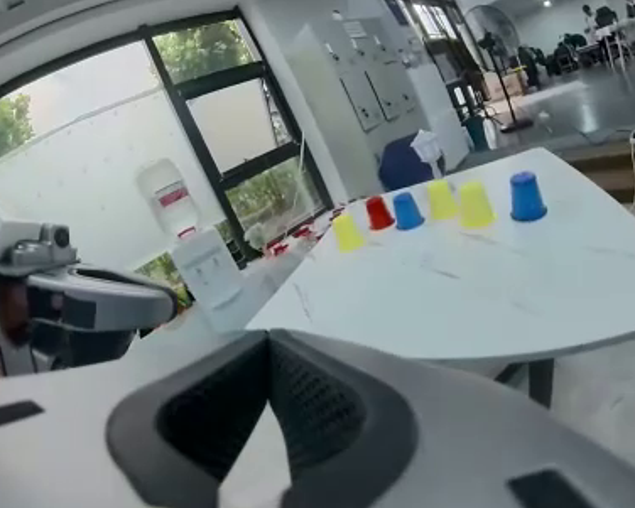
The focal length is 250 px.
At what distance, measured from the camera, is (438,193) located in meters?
0.580

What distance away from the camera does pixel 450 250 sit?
1.575 feet

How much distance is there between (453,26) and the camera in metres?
3.836

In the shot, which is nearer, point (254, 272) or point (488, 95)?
point (254, 272)

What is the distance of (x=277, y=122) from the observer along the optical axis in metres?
2.122

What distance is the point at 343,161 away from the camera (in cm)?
200.6

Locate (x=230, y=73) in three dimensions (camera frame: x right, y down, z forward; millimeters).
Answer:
(-708, -1548, 1749)

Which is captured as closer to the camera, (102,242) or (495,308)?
(495,308)

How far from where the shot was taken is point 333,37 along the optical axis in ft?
4.841

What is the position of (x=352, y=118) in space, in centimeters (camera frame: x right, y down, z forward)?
(27.6, -94.6, 166.6)

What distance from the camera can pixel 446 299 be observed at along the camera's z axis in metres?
0.380

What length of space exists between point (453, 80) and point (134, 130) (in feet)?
11.831

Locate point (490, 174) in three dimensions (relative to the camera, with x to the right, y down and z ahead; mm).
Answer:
(511, -207, 669)

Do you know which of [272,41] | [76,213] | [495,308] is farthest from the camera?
[272,41]

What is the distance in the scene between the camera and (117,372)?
1.350 meters

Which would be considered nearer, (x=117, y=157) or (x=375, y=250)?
(x=375, y=250)

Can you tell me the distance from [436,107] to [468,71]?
1430mm

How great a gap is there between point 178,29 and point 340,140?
1.763 m

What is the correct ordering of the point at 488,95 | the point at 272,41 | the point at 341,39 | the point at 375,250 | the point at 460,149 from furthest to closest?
1. the point at 488,95
2. the point at 460,149
3. the point at 272,41
4. the point at 341,39
5. the point at 375,250

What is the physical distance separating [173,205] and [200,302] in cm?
57.9

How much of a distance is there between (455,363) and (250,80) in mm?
2458

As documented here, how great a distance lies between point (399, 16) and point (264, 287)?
3.796 meters

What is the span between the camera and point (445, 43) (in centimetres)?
269.0
